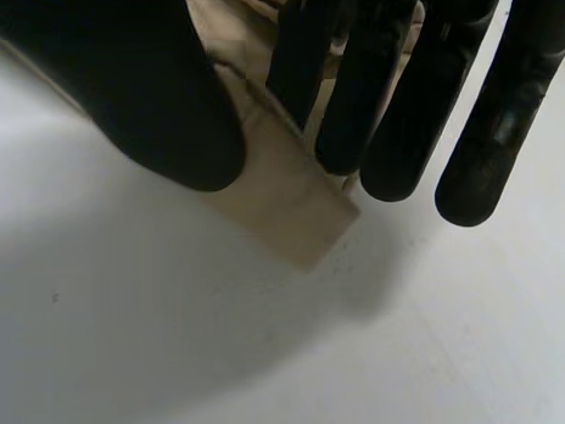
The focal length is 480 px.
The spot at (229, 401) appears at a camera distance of 116 millimeters.
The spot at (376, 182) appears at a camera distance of 126 millimeters.
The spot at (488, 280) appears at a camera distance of 189 millimeters.
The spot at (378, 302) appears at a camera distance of 153 millimeters.
